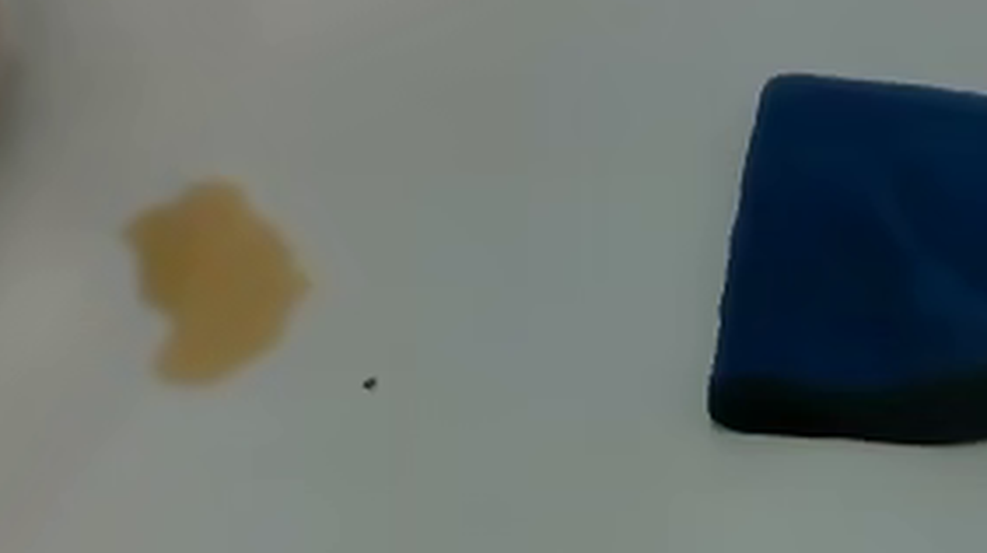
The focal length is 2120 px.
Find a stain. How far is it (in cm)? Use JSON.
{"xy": [218, 271], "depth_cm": 61.8}
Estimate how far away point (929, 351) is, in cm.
58.1
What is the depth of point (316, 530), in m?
0.57
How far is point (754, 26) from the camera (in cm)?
66.4
